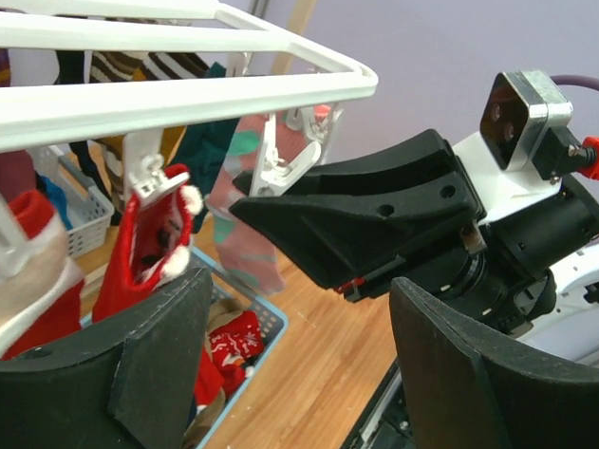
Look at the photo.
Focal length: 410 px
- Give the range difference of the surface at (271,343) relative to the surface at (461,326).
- 489 millimetres
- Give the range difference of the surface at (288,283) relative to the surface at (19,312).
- 594 millimetres
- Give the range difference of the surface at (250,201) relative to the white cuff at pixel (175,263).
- 31 millimetres
